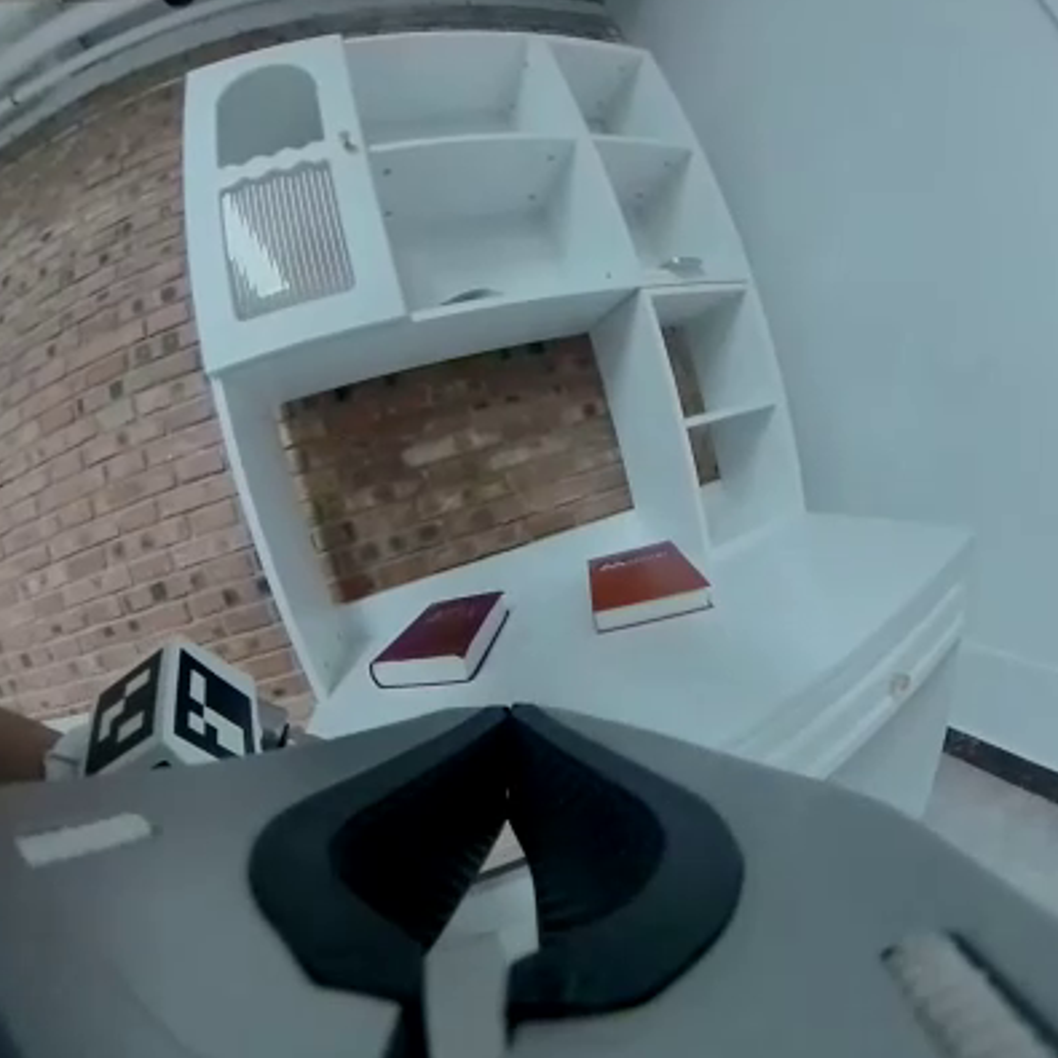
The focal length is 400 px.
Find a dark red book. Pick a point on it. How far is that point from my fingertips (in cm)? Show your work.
Where the fingertips would meet: pixel (487, 698), depth ≈ 10.7 cm
Dark red book: pixel (646, 582), depth ≈ 59.8 cm
Ahead = object depth - fingertip depth = 59.8 - 10.7 = 49.1 cm
Right of the fingertips ≈ 21.2 cm
Down from the fingertips ≈ 6.2 cm
Straight-line distance = √(ahead² + right² + down²) = √(49.1² + 21.2² + 6.2²) = 53.8 cm
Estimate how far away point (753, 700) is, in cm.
32.6
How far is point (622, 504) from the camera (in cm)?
99.3
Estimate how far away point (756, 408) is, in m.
0.717
